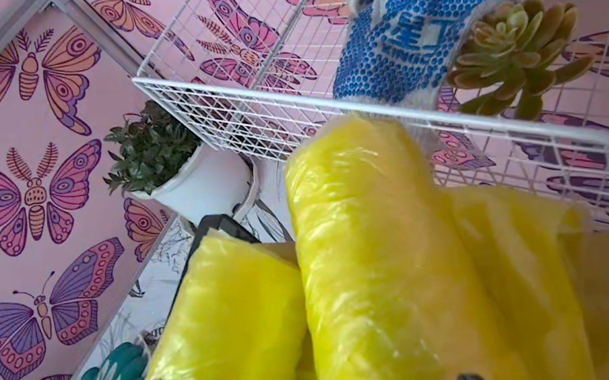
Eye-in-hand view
Tell me: the slanting yellow roll at (385, 311) or the blue-dotted glove at (417, 30), which is nearer the camera? Answer: That's the slanting yellow roll.
From the camera, how far is the succulent at (518, 59)? Round it. Answer: That's 20 cm.
Is the distance from the camera to the point at (318, 164) greater than the distance to the point at (36, 137)? Answer: no
Depth-wise, which is further back, the point at (135, 273) or the point at (604, 351)? Answer: Looks like the point at (135, 273).
Give me the direct distance from the blue-dotted glove at (417, 30) to the slanting yellow roll at (385, 311). Round it. Answer: Looks like 19 cm.
Can you tell me which is farther away, the point at (496, 374) or the point at (257, 277)? Answer: Probably the point at (257, 277).
